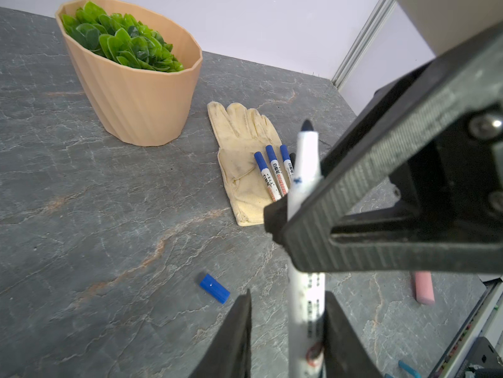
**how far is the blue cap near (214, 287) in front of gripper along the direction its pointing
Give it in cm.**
That'd be 10.2 cm.

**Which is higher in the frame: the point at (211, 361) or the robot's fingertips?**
In the frame, the robot's fingertips appear higher than the point at (211, 361).

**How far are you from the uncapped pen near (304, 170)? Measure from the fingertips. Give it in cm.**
That's about 6.1 cm.

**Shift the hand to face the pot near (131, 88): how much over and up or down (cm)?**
Go 15.3 cm left and 7.3 cm up.

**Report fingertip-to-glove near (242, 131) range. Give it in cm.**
The glove near (242, 131) is 34.4 cm away.

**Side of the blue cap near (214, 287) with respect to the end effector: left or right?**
The answer is left.

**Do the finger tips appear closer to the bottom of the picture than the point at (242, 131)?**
Yes.

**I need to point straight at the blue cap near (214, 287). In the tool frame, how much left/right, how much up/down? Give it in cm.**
It's 7.1 cm left and 11.0 cm down in the gripper's frame.

